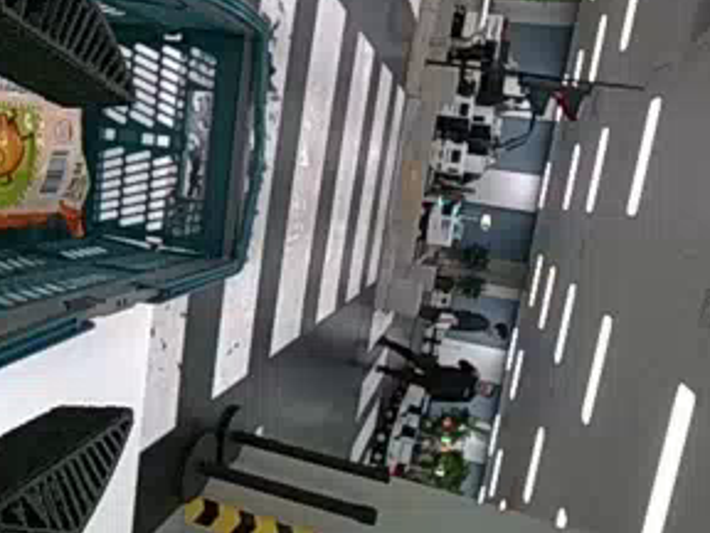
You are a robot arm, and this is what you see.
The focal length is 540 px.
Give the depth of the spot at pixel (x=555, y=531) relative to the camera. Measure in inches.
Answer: 112.9 in
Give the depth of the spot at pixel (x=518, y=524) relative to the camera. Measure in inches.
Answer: 113.4 in
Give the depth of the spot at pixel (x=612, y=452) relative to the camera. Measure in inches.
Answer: 204.6 in
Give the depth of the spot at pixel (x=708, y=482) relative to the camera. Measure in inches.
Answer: 130.3 in
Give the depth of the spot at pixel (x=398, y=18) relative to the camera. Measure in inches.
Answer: 197.4 in
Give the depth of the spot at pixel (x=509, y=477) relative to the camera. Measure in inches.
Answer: 408.4 in
